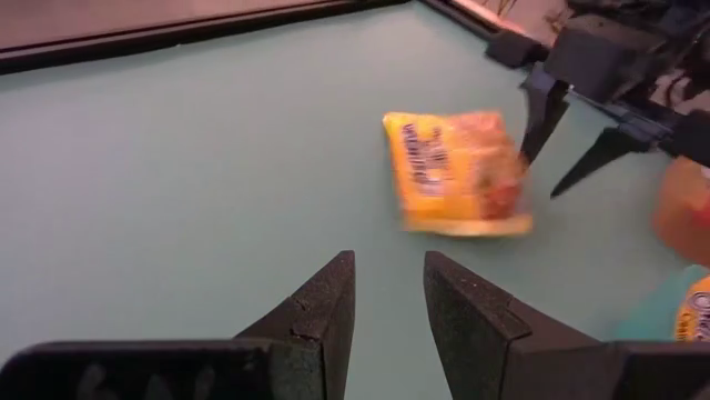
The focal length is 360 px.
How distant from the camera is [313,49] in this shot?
436mm

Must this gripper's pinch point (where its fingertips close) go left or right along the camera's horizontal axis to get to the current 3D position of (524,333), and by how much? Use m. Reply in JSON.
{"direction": "right", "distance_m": 0.018}

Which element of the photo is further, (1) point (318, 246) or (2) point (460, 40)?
(2) point (460, 40)

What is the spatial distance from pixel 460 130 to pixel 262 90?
7.78 inches

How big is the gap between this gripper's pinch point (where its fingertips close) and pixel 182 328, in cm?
15.5

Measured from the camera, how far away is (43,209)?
0.227m

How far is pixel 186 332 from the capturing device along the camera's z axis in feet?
0.666

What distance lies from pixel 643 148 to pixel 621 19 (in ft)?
0.284

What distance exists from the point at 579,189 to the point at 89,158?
0.460 metres

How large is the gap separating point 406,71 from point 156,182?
12.87 inches

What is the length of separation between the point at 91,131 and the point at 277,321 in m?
0.294

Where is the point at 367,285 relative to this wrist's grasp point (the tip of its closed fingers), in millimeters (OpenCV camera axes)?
(-3, 38, 142)

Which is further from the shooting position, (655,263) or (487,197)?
(655,263)

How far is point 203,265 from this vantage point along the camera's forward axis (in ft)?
0.757

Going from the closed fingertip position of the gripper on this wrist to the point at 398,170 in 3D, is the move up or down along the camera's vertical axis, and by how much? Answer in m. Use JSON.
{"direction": "up", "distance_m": 0.047}

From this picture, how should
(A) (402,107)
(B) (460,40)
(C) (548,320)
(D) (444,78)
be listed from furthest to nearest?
(B) (460,40)
(D) (444,78)
(A) (402,107)
(C) (548,320)

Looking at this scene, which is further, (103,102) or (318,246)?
(103,102)

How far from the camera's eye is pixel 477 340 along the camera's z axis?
6.8 cm

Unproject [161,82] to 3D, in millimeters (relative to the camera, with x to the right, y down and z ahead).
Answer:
(-182, -112, 330)

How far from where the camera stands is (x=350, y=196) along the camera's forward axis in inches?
11.83

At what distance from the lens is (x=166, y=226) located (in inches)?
9.49

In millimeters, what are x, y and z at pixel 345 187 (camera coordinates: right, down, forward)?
(-10, -14, 305)

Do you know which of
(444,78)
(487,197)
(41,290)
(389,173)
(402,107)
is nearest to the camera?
(41,290)

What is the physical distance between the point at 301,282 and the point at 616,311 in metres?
0.260

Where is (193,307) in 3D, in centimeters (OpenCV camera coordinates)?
(-9.8, 6.1, 21.3)

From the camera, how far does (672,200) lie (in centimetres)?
37.2

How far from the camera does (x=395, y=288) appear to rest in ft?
0.839
